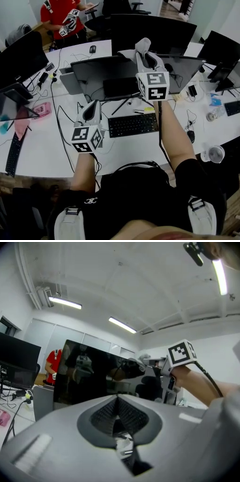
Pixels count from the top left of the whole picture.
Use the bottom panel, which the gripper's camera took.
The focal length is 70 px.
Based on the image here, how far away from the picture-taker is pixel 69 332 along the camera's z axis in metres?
2.076

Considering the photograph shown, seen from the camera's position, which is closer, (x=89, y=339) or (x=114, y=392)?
(x=114, y=392)

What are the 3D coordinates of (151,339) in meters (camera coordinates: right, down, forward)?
(1.593, -1.123, 3.368)

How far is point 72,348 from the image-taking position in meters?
0.168

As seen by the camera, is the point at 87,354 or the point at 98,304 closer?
the point at 87,354

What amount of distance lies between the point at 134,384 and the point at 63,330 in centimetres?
293.2

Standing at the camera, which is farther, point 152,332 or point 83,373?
point 152,332

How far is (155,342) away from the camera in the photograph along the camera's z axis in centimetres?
312.1

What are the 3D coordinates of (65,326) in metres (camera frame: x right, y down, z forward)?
(-1.970, -1.307, 1.999)

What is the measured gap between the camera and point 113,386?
238mm

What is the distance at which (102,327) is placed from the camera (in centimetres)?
276.4

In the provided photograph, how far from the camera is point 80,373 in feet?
0.598

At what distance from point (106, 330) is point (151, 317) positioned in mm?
2016

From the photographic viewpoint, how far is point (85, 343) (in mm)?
2402

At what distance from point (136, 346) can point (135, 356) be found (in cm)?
68.0

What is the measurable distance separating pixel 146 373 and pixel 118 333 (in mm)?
3196

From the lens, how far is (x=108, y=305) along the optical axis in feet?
7.730

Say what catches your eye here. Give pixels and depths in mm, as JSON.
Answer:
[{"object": "dark monitor", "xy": [86, 378], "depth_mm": 191}, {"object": "cloth", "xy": [144, 357], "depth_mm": 314}]
